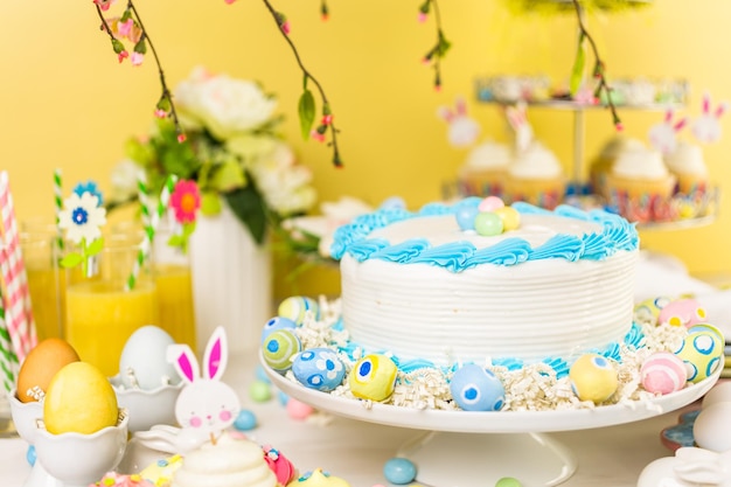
<question>Check whether the glass of orange juice at [110, 303] measures more than 0.51 feet from side to side. Return a boolean.</question>
<answer>false</answer>
<question>Which is closer to where the photo was taken from, the green striped straw at [151, 231] or the flower vase? Answer in a sentence.</question>
<answer>In the comparison between the green striped straw at [151, 231] and the flower vase, the closer to the camera is the green striped straw.</answer>
<question>Estimate how far from the lens the glass of orange juice at [110, 303] is. Give it in feet. No need to be exact. Answer in a sentence.</question>
<answer>From the viewpoint of this photo, the glass of orange juice at [110, 303] is 4 feet away.</answer>
